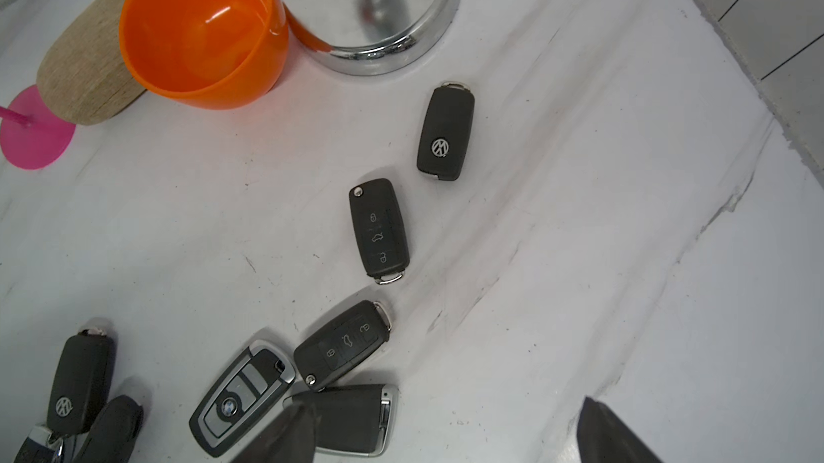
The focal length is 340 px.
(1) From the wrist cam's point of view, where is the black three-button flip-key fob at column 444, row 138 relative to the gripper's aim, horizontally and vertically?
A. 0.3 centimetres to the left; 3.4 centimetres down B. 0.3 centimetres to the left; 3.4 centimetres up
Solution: B
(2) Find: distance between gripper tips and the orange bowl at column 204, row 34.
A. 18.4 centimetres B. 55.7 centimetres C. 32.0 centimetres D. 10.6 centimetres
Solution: C
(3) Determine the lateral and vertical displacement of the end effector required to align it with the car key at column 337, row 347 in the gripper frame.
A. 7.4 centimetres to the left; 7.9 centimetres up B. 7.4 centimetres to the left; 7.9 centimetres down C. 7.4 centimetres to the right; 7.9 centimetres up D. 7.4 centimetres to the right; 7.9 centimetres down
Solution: B
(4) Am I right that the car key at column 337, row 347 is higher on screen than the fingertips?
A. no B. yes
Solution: B
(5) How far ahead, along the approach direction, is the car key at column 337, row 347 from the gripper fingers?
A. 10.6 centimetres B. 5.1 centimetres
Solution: A
